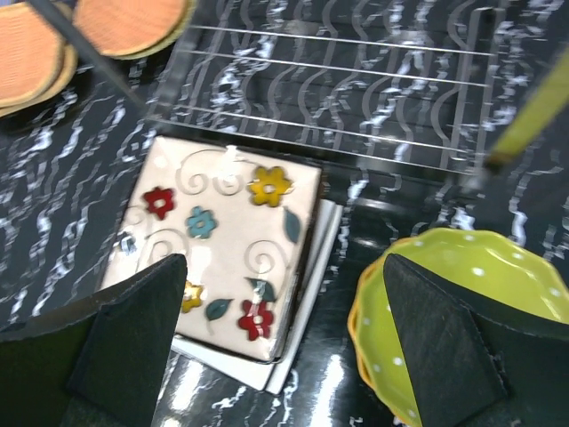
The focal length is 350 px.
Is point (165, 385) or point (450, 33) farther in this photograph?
point (450, 33)

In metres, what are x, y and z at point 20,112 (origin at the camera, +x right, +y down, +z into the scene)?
(-0.433, -0.170, 0.558)

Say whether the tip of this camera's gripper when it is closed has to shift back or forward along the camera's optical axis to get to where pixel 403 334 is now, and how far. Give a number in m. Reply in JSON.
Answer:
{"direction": "back", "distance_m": 0.024}

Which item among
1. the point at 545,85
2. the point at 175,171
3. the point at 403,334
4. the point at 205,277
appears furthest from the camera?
the point at 175,171

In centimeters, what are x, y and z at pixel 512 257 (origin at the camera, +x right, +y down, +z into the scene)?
(21.4, 3.8, 32.8)

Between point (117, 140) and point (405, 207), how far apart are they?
0.41 meters

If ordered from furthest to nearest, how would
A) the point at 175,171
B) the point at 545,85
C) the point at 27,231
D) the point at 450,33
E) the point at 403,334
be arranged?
the point at 27,231 → the point at 450,33 → the point at 175,171 → the point at 545,85 → the point at 403,334

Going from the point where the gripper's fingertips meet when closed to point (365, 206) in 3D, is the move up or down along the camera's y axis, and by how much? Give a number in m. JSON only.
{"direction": "up", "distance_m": 0.032}

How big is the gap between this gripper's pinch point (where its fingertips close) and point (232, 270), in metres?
0.23

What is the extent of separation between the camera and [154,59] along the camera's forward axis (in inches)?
21.11

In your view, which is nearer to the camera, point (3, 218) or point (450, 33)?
point (450, 33)

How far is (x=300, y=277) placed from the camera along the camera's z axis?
35.4 centimetres

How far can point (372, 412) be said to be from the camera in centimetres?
34.9

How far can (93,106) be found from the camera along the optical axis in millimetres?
533

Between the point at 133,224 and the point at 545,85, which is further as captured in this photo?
the point at 133,224

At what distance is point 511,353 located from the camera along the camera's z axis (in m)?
0.06

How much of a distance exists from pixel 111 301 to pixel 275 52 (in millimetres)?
480

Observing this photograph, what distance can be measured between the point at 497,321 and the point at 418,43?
0.47m

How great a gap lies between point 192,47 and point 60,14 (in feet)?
0.86

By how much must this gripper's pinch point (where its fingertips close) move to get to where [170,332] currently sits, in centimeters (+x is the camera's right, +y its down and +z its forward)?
(-4.3, 2.4, -1.8)

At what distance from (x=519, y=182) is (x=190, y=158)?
1.219 ft

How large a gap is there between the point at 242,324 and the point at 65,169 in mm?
370

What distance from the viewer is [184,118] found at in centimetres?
49.4

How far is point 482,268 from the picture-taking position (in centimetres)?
33.8

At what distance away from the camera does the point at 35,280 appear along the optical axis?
1.531ft

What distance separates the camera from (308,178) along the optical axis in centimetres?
37.2

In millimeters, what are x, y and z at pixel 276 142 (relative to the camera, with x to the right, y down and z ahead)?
(-13, -80, 374)
